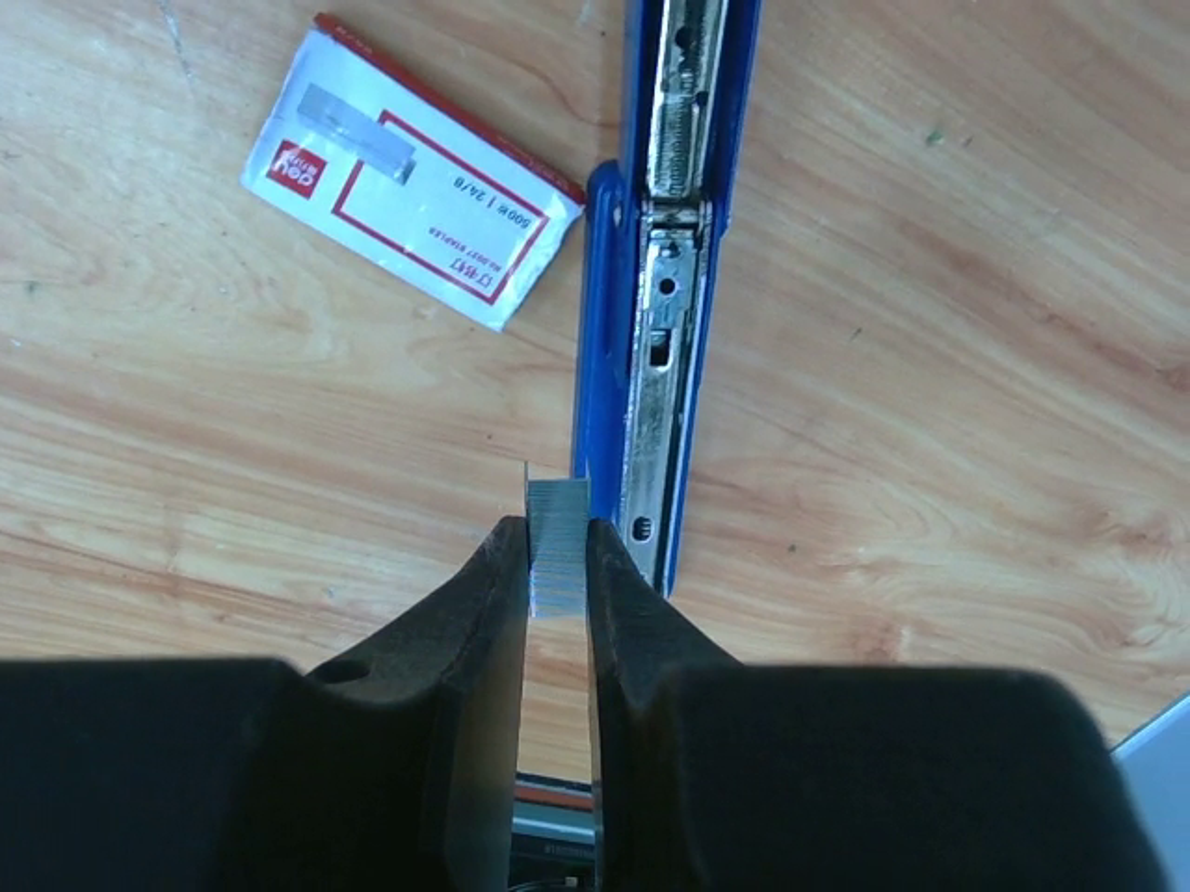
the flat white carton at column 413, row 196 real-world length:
66 millimeters.
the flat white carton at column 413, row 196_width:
40 millimeters.
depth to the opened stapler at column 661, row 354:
175 millimeters.
